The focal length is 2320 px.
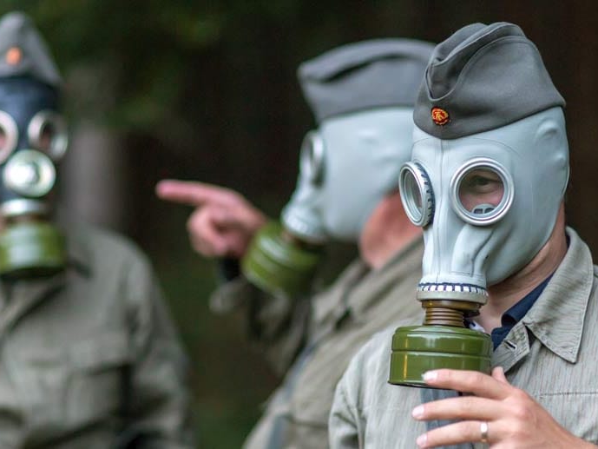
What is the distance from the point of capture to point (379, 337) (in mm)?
4835

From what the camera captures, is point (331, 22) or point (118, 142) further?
point (118, 142)

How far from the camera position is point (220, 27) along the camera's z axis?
952 centimetres

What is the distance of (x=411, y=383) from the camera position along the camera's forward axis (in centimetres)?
408

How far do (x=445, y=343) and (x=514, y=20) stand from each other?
197 inches

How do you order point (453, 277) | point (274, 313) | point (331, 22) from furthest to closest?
point (331, 22) → point (274, 313) → point (453, 277)

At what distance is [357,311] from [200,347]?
19.7 feet

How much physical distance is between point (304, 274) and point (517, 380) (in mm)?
3214

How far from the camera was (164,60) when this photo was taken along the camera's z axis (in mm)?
9846

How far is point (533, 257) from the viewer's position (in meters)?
4.33

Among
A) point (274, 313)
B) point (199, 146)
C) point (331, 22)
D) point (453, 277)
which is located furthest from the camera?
point (199, 146)

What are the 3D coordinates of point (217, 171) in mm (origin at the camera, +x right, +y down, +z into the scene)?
(-426, -276, 12103)

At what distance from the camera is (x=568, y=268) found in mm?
4370

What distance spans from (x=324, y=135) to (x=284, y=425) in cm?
86

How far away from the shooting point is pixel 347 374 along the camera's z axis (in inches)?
190

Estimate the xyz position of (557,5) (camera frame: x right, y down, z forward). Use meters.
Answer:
(1.00, -0.85, 8.97)

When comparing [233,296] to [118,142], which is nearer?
[233,296]

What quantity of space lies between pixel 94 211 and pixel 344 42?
11.6 feet

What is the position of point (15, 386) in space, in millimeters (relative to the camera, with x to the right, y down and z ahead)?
(-878, 502, 7175)

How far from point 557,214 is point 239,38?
648 cm

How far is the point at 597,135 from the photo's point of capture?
30.6 feet

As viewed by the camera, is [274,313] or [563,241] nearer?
[563,241]

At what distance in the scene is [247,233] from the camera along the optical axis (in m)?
8.04
